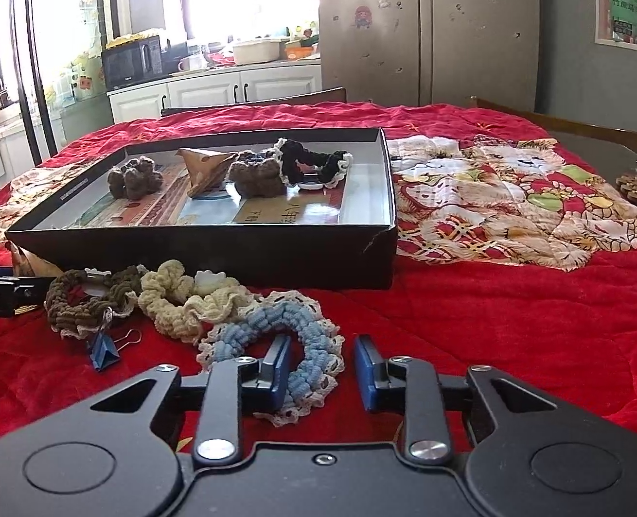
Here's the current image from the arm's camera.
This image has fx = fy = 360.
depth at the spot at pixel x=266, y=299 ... 18 centimetres
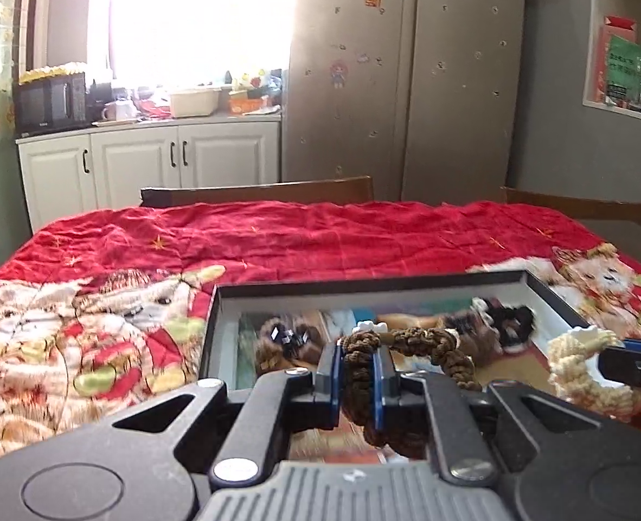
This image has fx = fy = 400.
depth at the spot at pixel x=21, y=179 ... 172 centimetres
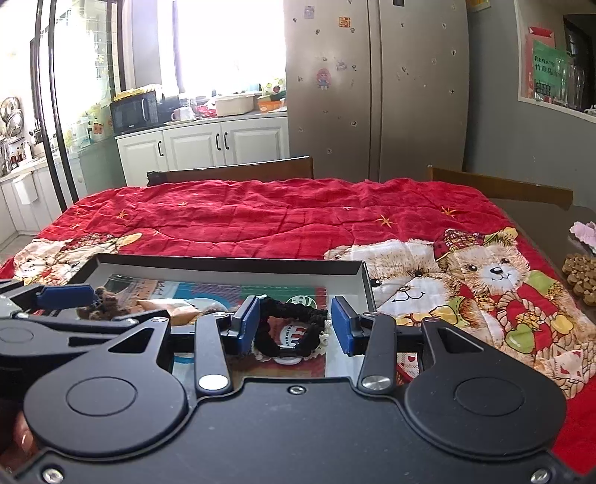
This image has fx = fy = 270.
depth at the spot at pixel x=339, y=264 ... 26 centimetres
